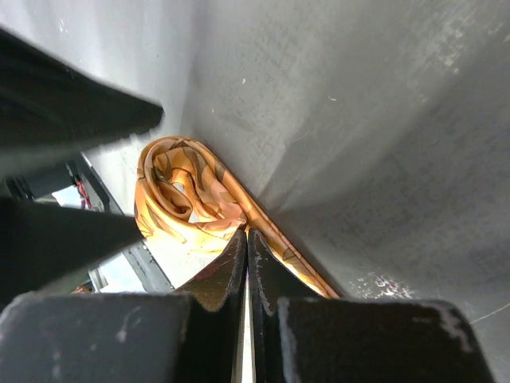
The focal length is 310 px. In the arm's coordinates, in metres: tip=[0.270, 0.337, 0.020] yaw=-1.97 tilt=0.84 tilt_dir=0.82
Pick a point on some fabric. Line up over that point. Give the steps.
Fabric: pixel (199, 217)
Spot straight below the gripper: (258, 229)
Gap right in the image ≈ -0.021 m
Gap up in the image ≈ 0.005 m
Image right, in the arm's axes = (cos(yaw), sin(yaw)) = (cos(-1.97), sin(-1.97)) = (-0.389, -0.921)
Image up, in the arm's axes = (-sin(yaw), cos(yaw)) = (0.921, -0.389)
Move = gap right · image right + gap up · image up = -0.021 · (-0.389, -0.921) + 0.005 · (0.921, -0.389) = (0.013, 0.017) m
New position = tip + move = (0.270, 0.337) + (0.013, 0.017) = (0.283, 0.354) m
Length of the move = √(0.013² + 0.017²) = 0.021 m
Lined up to begin with (within 0.02 m)? 0.021 ≥ 0.02, so no
